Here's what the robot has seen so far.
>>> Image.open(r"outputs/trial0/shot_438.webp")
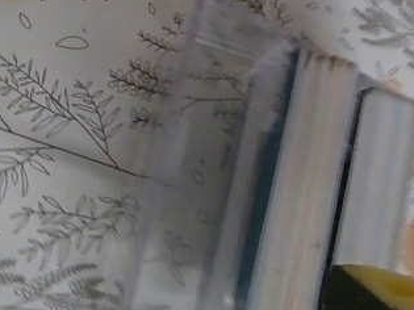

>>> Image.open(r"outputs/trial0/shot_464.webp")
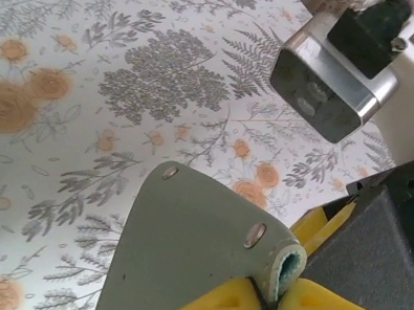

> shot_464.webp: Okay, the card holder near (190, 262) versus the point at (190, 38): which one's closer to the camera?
The card holder near (190, 262).
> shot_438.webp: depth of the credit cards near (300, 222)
137 mm.
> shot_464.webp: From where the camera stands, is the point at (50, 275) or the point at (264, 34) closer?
The point at (50, 275).
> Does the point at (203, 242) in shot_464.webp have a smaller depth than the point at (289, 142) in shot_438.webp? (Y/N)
Y.
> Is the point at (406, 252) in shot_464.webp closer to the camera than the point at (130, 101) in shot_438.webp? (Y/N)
Y.
